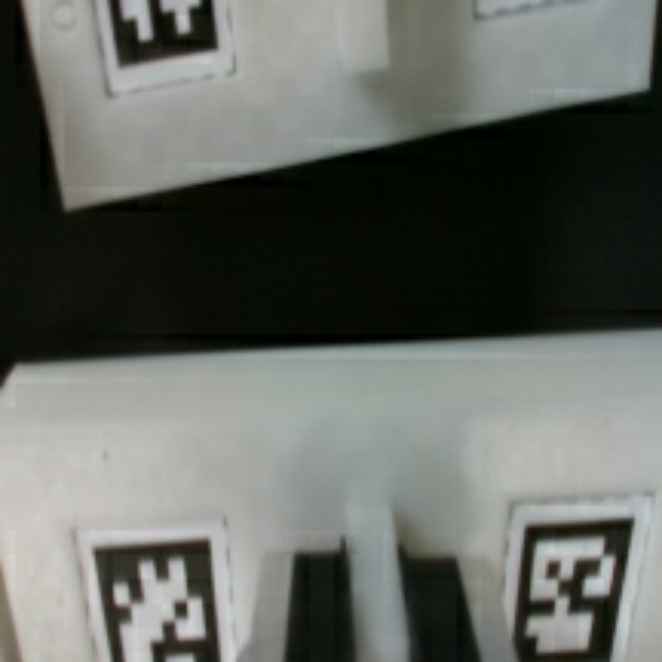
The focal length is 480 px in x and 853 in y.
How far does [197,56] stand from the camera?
0.098 meters

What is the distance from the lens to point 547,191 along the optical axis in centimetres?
12.1

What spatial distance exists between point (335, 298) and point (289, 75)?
0.120 feet

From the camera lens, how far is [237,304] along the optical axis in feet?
0.404

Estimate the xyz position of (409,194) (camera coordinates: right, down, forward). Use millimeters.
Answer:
(19, -19, 119)

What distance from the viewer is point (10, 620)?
0.118 m

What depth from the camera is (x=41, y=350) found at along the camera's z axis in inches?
4.84

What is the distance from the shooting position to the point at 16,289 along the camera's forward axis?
119mm

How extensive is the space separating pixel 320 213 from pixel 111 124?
0.047 m

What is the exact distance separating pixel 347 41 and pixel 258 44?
2.3 centimetres

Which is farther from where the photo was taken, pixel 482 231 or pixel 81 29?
pixel 482 231

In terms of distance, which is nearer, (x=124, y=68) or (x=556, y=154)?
(x=124, y=68)

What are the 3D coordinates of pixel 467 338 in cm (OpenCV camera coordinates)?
(3.7, 0.1, 12.9)

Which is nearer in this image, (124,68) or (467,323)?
(124,68)

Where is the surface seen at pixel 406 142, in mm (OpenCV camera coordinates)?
(18, -25, 115)

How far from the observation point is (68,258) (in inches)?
4.65

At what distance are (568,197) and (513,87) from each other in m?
0.030

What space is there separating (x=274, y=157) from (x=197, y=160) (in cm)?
1.6

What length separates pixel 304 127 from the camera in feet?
0.334

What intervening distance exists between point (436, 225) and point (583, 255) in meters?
0.040

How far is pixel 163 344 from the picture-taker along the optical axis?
0.408 ft
